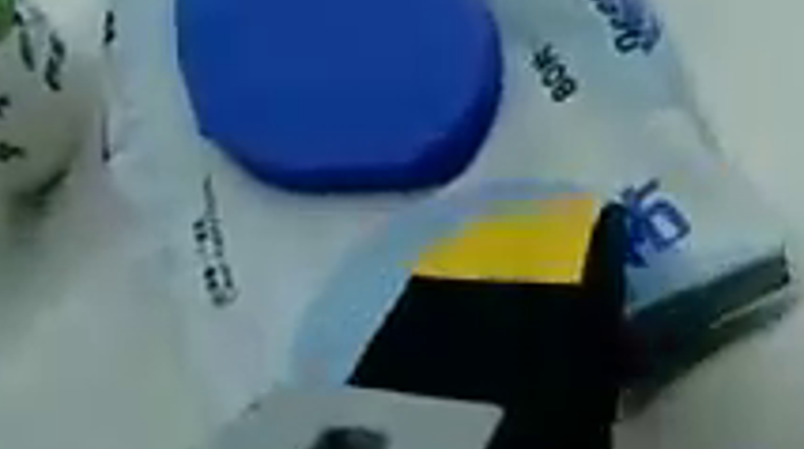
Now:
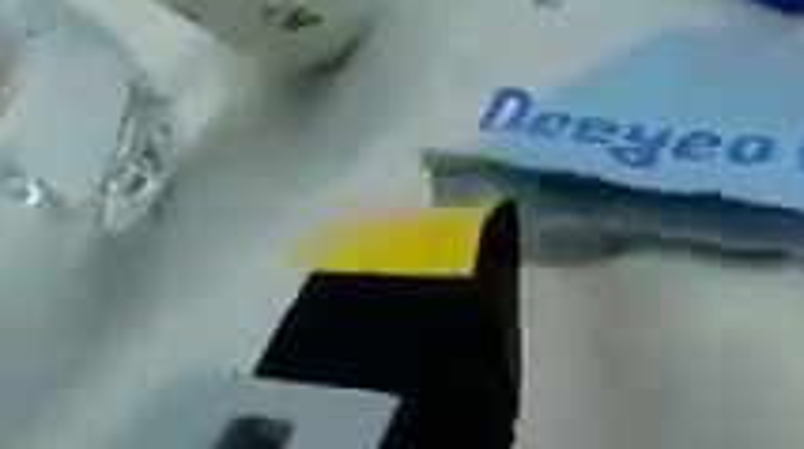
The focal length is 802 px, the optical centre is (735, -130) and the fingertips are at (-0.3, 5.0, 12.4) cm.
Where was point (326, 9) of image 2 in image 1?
[27, 142]
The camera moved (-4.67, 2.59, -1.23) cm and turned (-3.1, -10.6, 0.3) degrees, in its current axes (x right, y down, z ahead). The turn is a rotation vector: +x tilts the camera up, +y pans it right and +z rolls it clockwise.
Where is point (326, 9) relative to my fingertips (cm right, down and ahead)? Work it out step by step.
Same point in image 1: (27, 142)
Lens distortion: too large to triangulate
Depth ≈ 17.5 cm
Right of the camera ≈ -10.0 cm
Down from the camera ≈ 3.4 cm
Offset = (right, down, depth) - fingertips = (-10.0, 3.4, 17.5) - (-0.3, 5.0, 12.4) = (-9.7, -1.6, 5.1) cm
Between the fingers? no
